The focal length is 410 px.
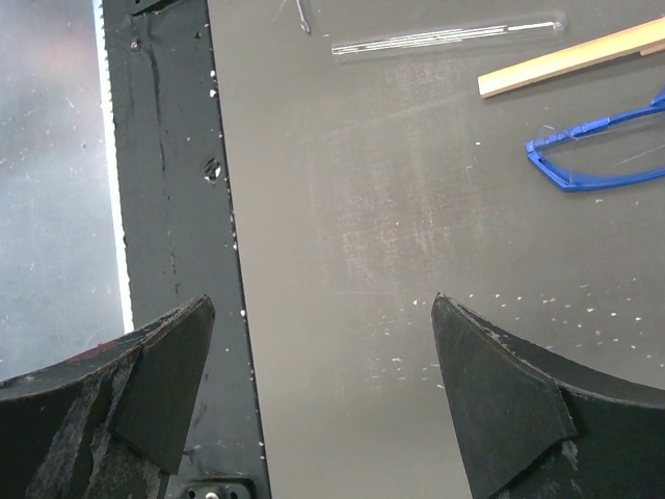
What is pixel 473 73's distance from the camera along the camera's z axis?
266 mm

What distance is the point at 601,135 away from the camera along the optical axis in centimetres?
23.7

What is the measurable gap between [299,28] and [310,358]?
0.253 metres

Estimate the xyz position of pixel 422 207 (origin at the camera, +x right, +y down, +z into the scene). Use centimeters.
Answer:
(6.1, -3.1, 27.5)

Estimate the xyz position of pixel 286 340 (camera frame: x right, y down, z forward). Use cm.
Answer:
(-3.5, 6.6, 31.0)

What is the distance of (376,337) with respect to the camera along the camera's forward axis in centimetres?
28.4

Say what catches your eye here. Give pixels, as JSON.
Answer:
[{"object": "blue safety glasses", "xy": [592, 172]}]

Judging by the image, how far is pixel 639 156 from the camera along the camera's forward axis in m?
0.230

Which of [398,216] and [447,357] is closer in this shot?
[447,357]

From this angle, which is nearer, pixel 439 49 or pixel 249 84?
pixel 439 49

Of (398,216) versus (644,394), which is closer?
(644,394)

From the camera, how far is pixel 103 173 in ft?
1.249

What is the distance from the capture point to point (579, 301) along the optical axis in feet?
0.784

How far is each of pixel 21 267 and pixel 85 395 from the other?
446 millimetres

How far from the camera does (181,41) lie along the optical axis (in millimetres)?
356

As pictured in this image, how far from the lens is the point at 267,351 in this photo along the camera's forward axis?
315mm

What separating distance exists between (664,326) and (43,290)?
0.508m

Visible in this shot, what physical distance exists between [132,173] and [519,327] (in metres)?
0.340
